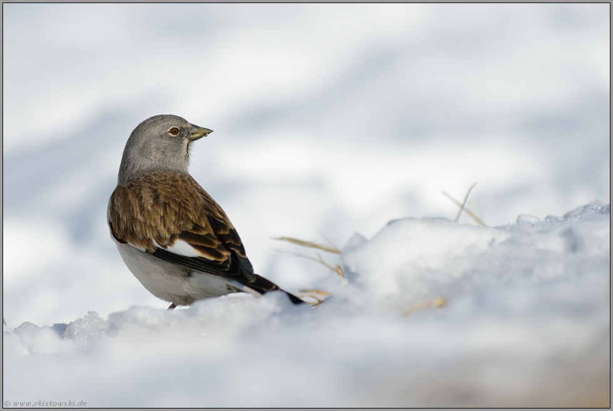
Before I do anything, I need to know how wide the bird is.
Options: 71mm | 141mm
71mm
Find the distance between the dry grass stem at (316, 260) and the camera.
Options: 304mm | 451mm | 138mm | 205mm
451mm
